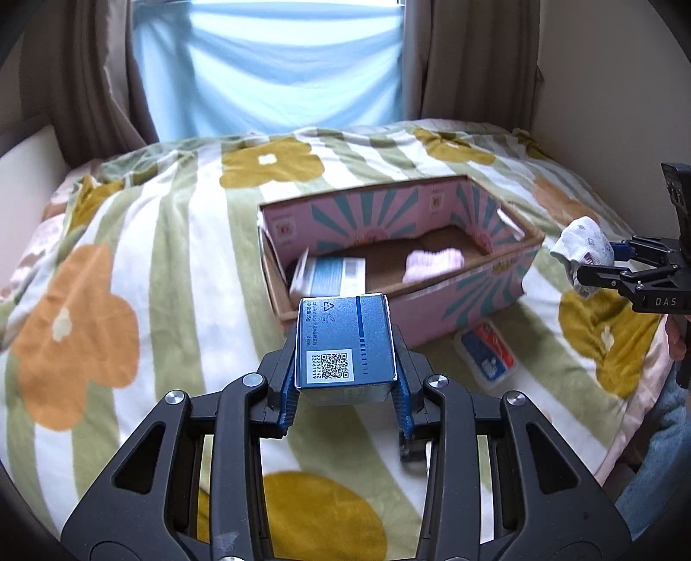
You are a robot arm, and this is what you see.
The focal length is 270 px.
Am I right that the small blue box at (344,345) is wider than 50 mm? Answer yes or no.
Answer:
No
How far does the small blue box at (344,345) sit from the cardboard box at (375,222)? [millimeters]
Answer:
294 mm or so.
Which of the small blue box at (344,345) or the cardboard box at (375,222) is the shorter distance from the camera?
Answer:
The small blue box is nearer the lens.
